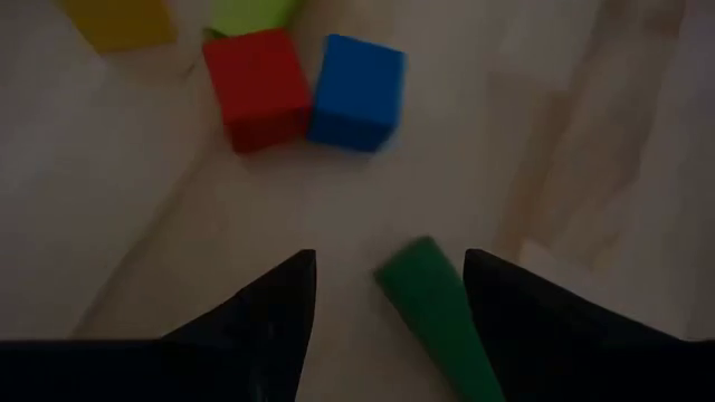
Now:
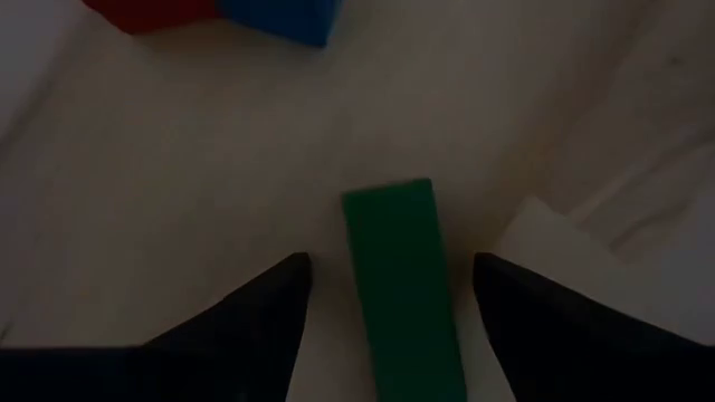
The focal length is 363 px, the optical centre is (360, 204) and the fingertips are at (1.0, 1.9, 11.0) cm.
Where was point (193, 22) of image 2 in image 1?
[283, 144]
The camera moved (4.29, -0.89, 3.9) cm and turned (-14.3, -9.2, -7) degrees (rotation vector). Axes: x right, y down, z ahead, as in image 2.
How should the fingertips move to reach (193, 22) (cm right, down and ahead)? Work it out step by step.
Match in image 1: (283, 144)
Lens distortion: small
Corrected for the turn = (283, 144) rotated by (14.3, 9.2, 7) degrees = (353, 41)
Parallax in x = 353 - 193 = 160 px
Pixels from centre = 353 - 360 = -7 px
Depth = (focal length * move right - pixels from centre * move ahead) / parallax = (363 * 4.29 - (-7) * 3.9) / 160 = (1557.27 - (-27.3)) / 160 = 1584.57 / 160 = 9.9 cm
Right of the camera = (x - centre x) * depth / focal length = (193 - 360) * 9.9 / 363 = -4.6 cm
Down from the camera = (y - centre y) * depth / focal length = (22 - 204) * 9.9 / 363 = -5.0 cm
Offset = (right, down, depth) - fingertips = (-4.6, -5.0, 9.9) - (1.0, 1.9, 11.0) = (-5.6, -6.9, -1.1) cm
Between the fingers? no
